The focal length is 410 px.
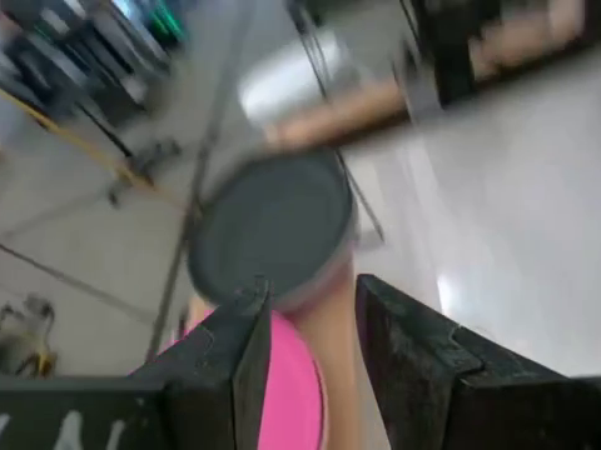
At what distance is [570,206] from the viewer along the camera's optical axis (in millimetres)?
494

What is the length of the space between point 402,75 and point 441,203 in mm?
327

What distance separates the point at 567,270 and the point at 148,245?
7.685ft

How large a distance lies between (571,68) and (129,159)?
3.235 metres

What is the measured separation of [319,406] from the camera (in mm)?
301

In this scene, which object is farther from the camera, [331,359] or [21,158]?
[21,158]

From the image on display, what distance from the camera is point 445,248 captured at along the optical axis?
1.761 feet

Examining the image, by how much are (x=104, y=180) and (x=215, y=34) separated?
77.76 inches

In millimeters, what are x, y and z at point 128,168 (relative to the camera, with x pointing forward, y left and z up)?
(3204, 1397, 461)

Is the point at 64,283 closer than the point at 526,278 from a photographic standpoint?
No

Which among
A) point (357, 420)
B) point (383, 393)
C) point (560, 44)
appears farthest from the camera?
point (560, 44)

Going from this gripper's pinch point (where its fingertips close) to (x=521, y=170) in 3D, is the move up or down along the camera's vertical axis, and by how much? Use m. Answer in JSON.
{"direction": "up", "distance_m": 0.092}

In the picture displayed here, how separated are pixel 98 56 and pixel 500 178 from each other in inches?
159.92

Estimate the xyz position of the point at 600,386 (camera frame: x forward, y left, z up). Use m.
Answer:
(0.036, -0.026, -0.014)

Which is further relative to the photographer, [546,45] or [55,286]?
[55,286]

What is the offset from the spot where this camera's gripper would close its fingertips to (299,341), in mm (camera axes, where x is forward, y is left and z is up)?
(235, 5, -80)

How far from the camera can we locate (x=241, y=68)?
3353mm

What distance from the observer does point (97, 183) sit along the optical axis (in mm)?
3355

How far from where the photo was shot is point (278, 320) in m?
0.368

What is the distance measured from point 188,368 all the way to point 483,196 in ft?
1.856

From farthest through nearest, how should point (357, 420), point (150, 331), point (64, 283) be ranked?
point (64, 283)
point (150, 331)
point (357, 420)

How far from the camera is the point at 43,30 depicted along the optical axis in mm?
3357

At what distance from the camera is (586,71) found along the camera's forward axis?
0.606 metres

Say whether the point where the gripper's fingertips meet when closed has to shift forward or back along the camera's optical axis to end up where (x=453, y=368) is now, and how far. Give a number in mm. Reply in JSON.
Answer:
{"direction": "back", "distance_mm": 49}

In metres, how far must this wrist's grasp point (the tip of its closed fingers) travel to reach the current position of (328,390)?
0.267

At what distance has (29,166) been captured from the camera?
4.532 meters

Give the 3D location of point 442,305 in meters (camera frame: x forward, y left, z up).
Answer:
(0.492, -0.169, -0.097)
